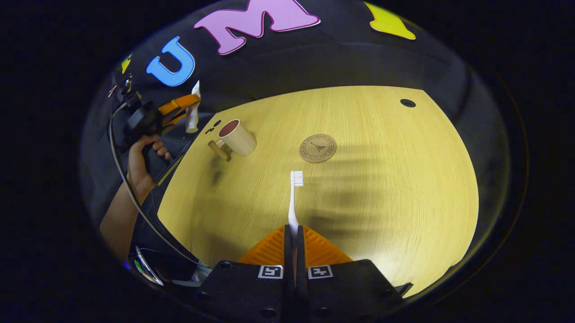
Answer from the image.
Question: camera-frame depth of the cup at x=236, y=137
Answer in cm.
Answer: 37.2 centimetres

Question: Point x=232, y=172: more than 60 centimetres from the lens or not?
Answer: no

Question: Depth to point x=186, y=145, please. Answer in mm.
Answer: 898 millimetres

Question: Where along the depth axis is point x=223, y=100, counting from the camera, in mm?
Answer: 618 millimetres

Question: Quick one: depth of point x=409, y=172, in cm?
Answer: 22.3 centimetres

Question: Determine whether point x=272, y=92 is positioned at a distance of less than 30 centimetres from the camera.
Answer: no

